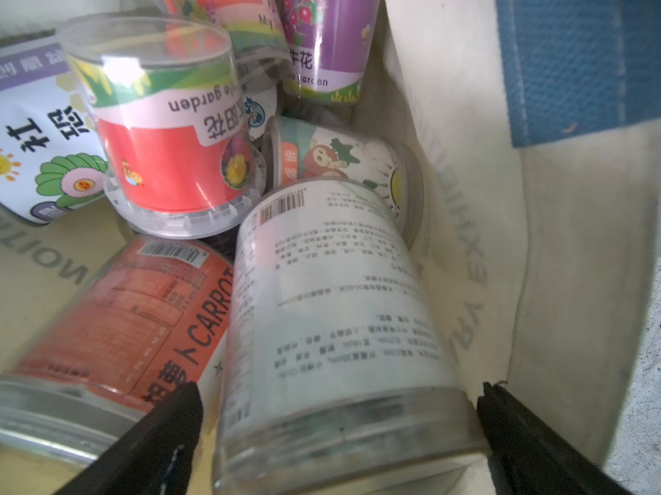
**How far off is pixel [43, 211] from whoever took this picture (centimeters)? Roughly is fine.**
approximately 16 cm

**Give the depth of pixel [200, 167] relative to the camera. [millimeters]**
approximately 125 mm

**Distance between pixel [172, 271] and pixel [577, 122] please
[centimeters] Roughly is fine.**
approximately 16 cm

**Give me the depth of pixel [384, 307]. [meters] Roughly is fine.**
approximately 0.08 m

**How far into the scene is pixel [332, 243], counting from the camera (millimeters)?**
approximately 99 mm

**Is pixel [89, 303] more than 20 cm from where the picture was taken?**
no

